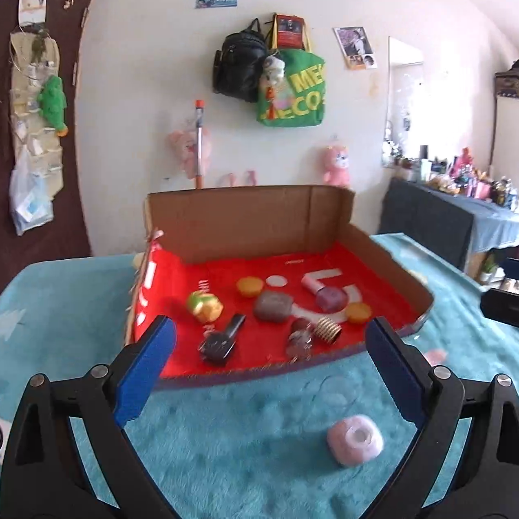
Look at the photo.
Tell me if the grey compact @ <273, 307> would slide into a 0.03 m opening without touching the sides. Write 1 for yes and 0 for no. 0
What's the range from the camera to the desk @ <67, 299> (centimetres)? 31.8 cm
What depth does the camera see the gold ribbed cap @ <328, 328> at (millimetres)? 286 mm
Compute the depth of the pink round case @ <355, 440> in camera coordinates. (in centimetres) 15.9 cm
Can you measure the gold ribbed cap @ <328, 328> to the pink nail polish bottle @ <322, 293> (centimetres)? 7.5 cm
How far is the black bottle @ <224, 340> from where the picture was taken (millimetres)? 265 mm
